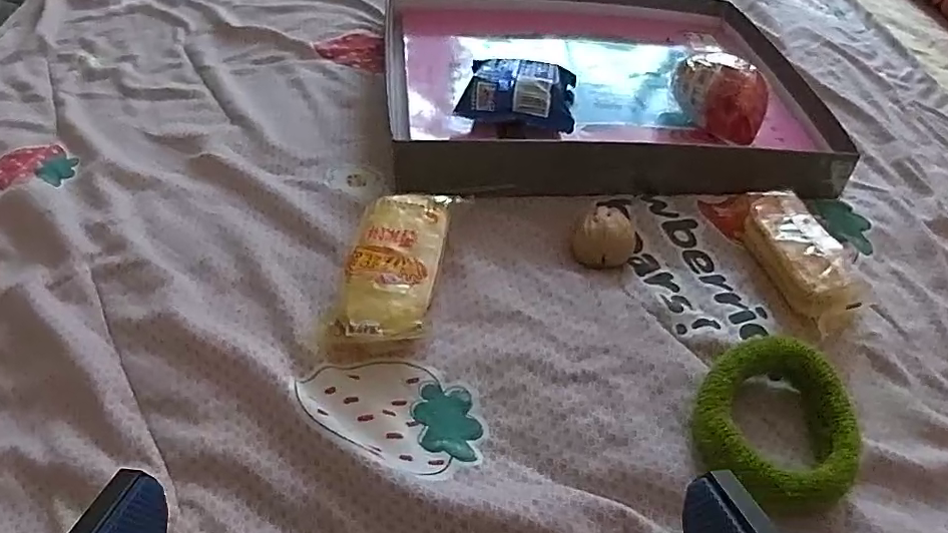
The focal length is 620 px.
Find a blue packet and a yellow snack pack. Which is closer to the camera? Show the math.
Blue packet: at (515, 90), depth ≈ 35.2 cm
Yellow snack pack: at (387, 290), depth ≈ 25.3 cm
Depths: 25.3 < 35.2
Closer to the camera: yellow snack pack
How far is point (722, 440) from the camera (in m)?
0.212
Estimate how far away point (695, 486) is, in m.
0.106
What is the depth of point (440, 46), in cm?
43.2
